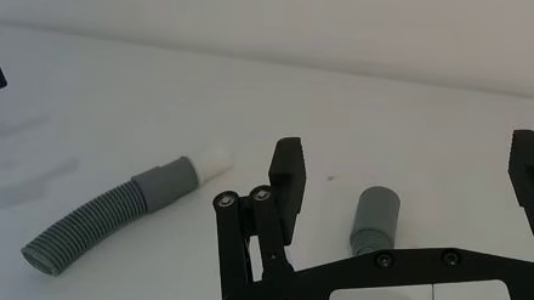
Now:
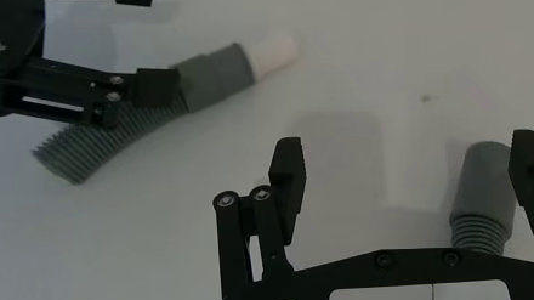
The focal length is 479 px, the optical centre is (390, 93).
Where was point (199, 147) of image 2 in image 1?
[157, 236]
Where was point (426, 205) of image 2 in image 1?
[334, 248]
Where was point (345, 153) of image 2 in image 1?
hidden
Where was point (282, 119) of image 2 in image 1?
hidden
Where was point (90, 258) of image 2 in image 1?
out of view
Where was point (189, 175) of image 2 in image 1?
[151, 255]
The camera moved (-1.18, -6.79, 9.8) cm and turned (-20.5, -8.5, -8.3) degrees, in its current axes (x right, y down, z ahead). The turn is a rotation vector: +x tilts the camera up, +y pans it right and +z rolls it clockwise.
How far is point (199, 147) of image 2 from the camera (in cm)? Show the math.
In image 1: (157, 236)
Lens distortion: small
Corrected for the turn = (157, 236) rotated by (20.5, 8.5, 8.3) degrees = (240, 31)
Disparity in y = 31 - 147 = -116 px
Pixels from centre = 31 - 93 = -62 px
Depth = (focal length * move down - pixels from centre * move ahead) / disparity = (479 * (-6.79) - (-62) * 9.8) / (-116) = (-3252.41 - (-607.6)) / (-116) = -2644.81 / (-116) = 22.8 cm
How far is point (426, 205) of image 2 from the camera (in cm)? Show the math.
In image 1: (334, 248)
Lens distortion: small
Corrected for the turn = (334, 248) rotated by (20.5, 8.5, 8.3) degrees = (398, 67)
Disparity in y = 67 - 205 = -138 px
Pixels from centre = 67 - 93 = -26 px
Depth = (focal length * move down - pixels from centre * move ahead) / disparity = (479 * (-6.79) - (-26) * 9.8) / (-138) = (-3252.41 - (-254.8)) / (-138) = -2997.61 / (-138) = 21.7 cm
